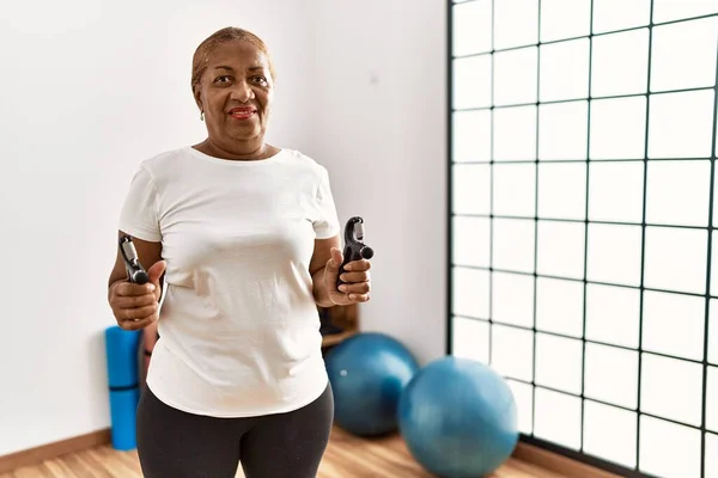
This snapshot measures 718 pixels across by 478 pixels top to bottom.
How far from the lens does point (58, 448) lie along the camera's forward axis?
299 cm

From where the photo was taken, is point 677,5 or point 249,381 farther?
point 677,5

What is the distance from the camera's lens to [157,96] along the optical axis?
3.16 m

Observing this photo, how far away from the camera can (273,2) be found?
3.57 m

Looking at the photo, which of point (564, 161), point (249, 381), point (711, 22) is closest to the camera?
point (249, 381)

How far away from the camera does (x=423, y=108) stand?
10.4 feet

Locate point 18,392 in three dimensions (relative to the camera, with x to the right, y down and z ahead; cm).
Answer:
(-150, 68, 285)

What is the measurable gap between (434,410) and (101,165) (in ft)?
6.15

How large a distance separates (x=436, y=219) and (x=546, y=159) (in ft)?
2.09

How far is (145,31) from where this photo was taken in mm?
3098

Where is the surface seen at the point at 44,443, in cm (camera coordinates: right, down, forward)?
(-143, 93, 295)

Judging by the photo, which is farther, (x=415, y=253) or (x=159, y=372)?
(x=415, y=253)

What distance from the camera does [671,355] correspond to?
7.88ft

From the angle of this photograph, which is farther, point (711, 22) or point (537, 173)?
point (537, 173)

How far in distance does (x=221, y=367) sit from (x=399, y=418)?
170 centimetres

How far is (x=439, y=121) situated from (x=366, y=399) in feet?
4.45

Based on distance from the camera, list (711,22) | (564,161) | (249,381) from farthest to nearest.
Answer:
(564,161)
(711,22)
(249,381)

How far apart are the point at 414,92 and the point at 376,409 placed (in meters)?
1.54

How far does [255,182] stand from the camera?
4.17ft

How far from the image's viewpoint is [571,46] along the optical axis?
2.61 meters

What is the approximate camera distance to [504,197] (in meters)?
2.93

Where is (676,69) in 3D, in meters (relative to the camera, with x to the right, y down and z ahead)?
(1.13, -0.60, 2.30)

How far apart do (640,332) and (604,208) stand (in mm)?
496
